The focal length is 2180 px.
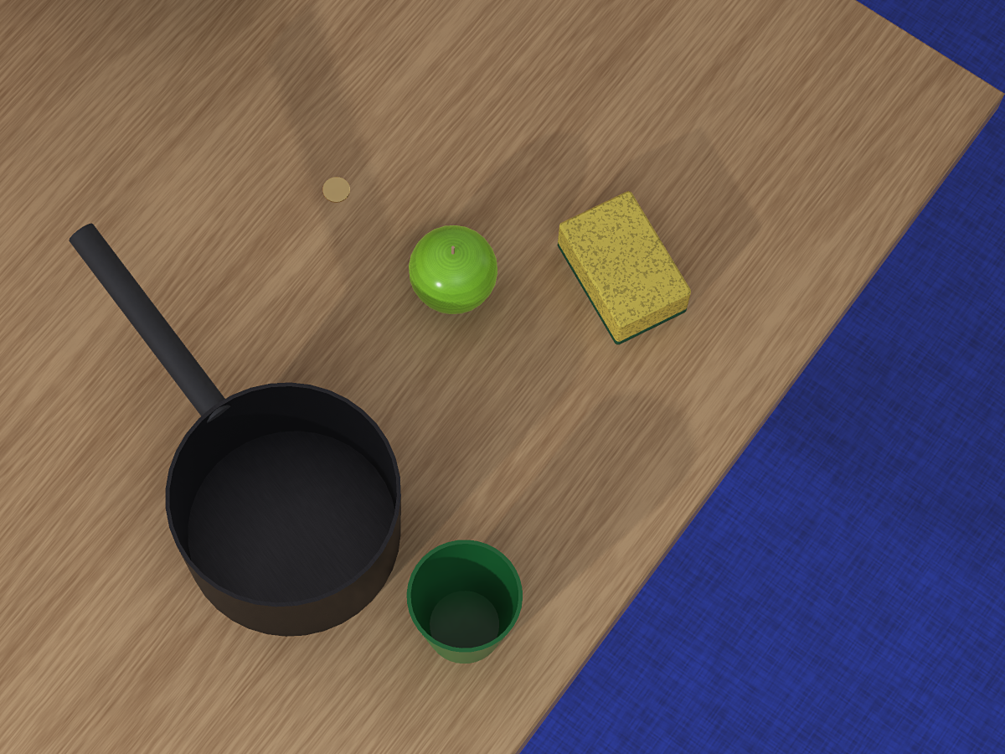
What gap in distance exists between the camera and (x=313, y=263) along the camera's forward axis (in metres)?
1.742

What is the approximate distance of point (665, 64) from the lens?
5.947ft

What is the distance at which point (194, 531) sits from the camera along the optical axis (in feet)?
5.433

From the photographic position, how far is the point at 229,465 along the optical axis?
1676mm

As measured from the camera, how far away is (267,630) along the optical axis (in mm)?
1619

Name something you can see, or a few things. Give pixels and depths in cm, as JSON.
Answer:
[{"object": "cup", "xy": [464, 599], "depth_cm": 164.1}, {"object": "coin", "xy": [336, 189], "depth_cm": 176.3}]

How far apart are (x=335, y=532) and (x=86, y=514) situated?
0.191m

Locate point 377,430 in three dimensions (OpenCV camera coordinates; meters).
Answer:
(-0.091, 0.039, 1.592)

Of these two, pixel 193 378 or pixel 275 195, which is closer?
pixel 193 378

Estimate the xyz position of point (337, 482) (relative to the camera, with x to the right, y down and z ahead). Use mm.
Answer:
(-127, 81, 1672)

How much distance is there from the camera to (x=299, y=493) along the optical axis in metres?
1.669

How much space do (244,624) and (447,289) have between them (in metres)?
0.298

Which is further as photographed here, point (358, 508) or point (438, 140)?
point (438, 140)

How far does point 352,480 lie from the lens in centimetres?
167.3

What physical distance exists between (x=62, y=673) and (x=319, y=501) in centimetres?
23.0

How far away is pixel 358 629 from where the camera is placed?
1.635m

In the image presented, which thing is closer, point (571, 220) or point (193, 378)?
point (193, 378)

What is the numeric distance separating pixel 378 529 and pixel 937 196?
1.197 meters
